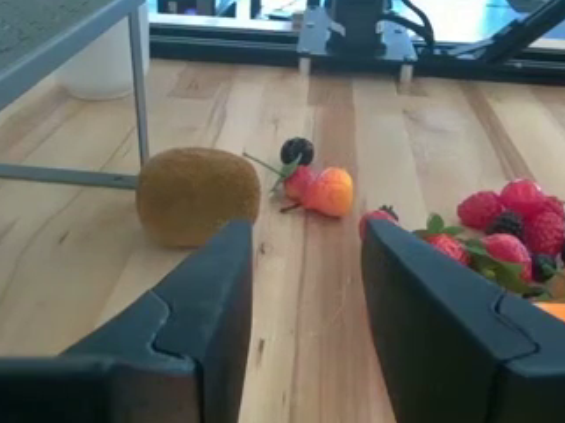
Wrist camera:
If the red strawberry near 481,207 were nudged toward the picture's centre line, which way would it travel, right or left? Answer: left
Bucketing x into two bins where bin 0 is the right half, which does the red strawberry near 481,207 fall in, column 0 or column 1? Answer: column 0
